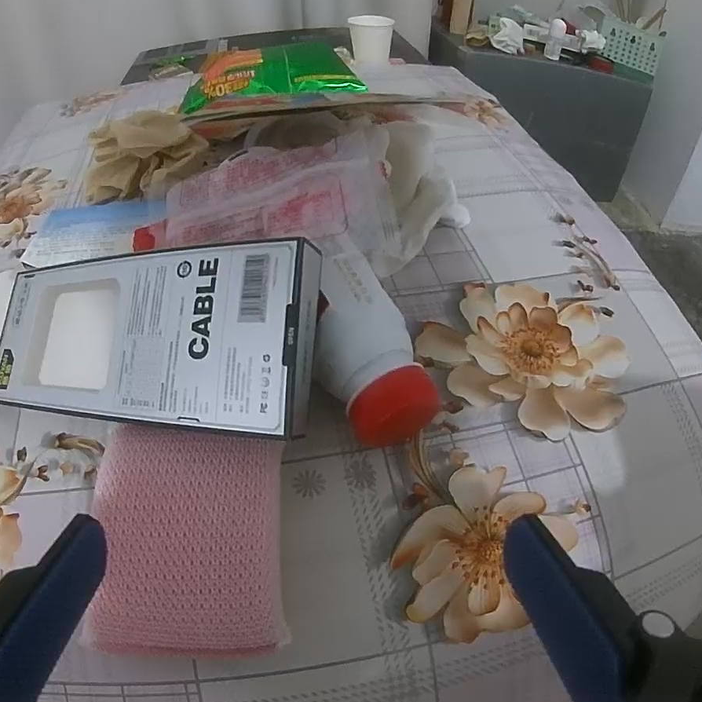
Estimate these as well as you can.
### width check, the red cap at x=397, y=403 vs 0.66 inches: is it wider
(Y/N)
Y

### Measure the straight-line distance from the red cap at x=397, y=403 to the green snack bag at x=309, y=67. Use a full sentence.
In the real scene, the red cap at x=397, y=403 and the green snack bag at x=309, y=67 are separated by 33.0 centimetres, point to point.

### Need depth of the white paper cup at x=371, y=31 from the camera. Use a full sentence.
The white paper cup at x=371, y=31 sits 57.6 centimetres from the camera.

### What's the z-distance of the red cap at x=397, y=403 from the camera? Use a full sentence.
The red cap at x=397, y=403 appears at a camera distance of 19.8 centimetres.

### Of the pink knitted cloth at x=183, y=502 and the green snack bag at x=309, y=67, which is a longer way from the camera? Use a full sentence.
Of the pink knitted cloth at x=183, y=502 and the green snack bag at x=309, y=67, the more distant from the viewpoint is the green snack bag.

